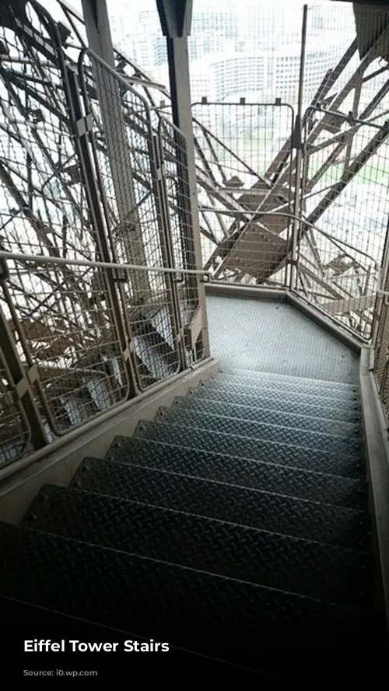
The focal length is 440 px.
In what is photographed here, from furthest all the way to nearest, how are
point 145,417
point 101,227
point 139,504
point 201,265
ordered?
point 201,265 → point 145,417 → point 101,227 → point 139,504

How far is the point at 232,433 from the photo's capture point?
2422 millimetres

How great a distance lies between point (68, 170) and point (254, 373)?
2140 mm

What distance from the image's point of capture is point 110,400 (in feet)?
8.07

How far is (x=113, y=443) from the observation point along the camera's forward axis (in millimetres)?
2172

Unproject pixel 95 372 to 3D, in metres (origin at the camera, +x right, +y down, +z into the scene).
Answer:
(-0.52, 0.14, 2.34)

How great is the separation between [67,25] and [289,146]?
2383 mm

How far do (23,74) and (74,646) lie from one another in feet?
11.3

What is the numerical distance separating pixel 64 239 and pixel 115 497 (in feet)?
6.07

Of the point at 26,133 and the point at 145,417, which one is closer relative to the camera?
the point at 145,417

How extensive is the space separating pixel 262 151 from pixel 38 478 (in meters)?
4.54

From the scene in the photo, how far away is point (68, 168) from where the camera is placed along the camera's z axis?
3.09 meters

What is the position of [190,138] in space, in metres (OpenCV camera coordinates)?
(-0.02, -1.34, 2.88)

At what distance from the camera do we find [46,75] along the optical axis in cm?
318

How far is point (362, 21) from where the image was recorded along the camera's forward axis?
3781 millimetres

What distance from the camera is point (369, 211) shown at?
4.31m

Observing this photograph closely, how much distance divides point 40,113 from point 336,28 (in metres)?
2.99

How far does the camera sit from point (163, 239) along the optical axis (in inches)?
107

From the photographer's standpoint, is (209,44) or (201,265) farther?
(209,44)

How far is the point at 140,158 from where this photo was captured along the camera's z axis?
10.4 feet

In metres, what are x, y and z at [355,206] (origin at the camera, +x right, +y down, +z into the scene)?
(1.63, -1.41, 4.48)

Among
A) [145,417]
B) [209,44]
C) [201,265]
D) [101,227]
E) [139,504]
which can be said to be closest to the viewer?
[139,504]

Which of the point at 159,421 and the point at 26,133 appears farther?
the point at 26,133
